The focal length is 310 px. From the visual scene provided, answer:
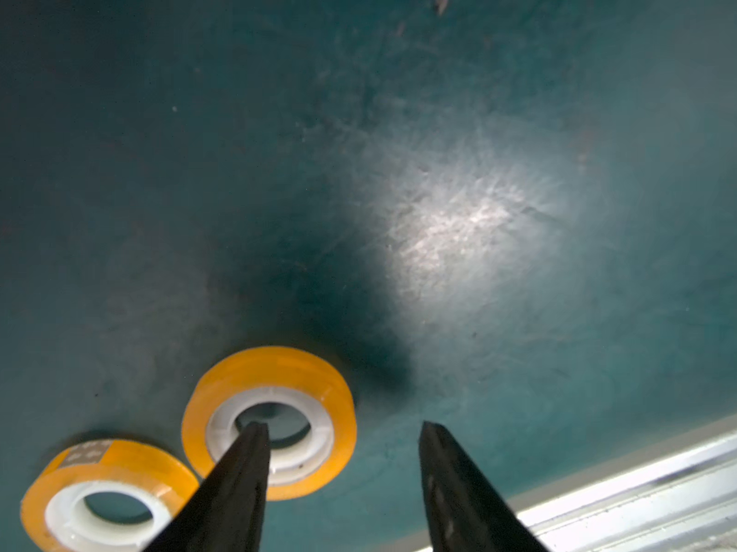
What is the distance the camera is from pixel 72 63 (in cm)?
5.8

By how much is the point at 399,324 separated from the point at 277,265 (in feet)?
0.13

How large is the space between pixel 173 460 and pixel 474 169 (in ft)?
0.42

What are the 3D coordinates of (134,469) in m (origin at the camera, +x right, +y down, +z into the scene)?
(-0.074, 0.057, 0.094)

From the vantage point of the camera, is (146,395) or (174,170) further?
(146,395)

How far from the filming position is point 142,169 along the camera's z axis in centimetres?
6.8

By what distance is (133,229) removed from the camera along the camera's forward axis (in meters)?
0.07

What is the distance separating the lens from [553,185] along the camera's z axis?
8.5 centimetres

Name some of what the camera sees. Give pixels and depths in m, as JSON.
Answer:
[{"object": "free roll", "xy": [109, 461], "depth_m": 0.092}]

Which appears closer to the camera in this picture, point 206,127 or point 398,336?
point 206,127

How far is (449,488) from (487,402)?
0.04 metres

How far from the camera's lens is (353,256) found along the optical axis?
0.275ft

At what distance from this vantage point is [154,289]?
0.260 feet

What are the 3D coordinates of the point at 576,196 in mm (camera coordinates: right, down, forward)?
(55, -20, 87)

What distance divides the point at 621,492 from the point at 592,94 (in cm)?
15.4

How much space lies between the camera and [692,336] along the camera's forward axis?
0.11 metres

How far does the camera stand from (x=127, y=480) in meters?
0.09
